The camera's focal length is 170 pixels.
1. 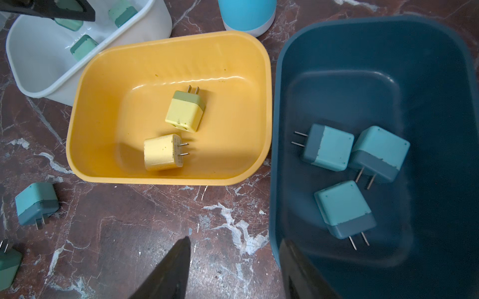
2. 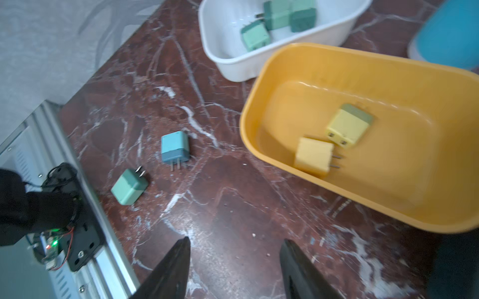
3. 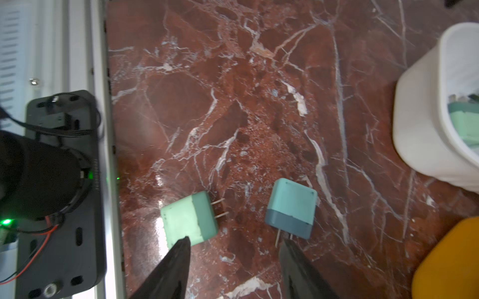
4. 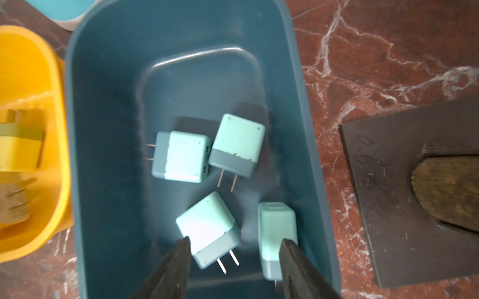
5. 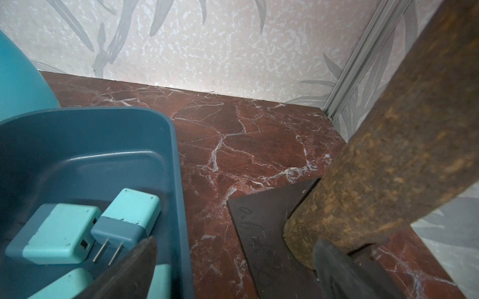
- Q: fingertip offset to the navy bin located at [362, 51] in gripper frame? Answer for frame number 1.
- The displacement from the fingertips to the navy bin located at [362, 51] in the end-effector frame is 14.8 centimeters right, 9.7 centimeters up and 16.1 centimeters forward.
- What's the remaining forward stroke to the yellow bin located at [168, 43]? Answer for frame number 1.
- The fingertips would draw level with the yellow bin located at [168, 43] after a forward move of 17.6 centimeters.
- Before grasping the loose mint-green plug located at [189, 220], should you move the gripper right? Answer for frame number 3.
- no
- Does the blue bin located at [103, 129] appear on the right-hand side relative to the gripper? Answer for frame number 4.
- no
